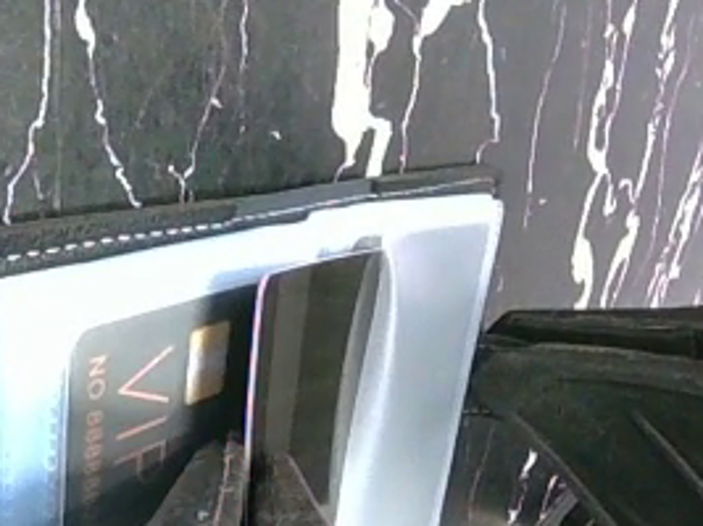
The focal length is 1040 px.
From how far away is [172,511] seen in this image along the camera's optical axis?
0.115m

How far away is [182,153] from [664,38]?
22.4cm

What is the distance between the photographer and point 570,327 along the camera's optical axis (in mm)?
249

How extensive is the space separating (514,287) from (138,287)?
0.509 ft

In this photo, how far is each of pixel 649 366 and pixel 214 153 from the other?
4.77 inches

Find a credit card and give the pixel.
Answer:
(317, 356)

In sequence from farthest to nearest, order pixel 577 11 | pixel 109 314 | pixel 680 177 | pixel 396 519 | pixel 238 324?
1. pixel 680 177
2. pixel 577 11
3. pixel 396 519
4. pixel 238 324
5. pixel 109 314

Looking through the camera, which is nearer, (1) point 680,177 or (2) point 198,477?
(2) point 198,477

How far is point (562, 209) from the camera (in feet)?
0.940

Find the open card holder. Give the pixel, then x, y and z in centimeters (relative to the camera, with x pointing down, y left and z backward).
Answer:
(3, 369), at (1.2, 4.0, -11.4)

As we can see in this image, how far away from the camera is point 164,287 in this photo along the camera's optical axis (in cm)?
13.7

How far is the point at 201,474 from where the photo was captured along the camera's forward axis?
0.431 ft

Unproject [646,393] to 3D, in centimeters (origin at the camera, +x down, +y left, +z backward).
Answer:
(2.9, -6.3, -22.8)

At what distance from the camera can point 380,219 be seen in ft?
0.607

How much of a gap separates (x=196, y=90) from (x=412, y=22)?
2.29 inches

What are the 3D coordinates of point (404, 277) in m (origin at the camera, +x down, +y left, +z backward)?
(0.003, -0.010, -0.202)

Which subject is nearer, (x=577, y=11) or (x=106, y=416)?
(x=106, y=416)

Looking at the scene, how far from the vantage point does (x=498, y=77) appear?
22.2cm

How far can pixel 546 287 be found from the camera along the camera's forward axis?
294 mm
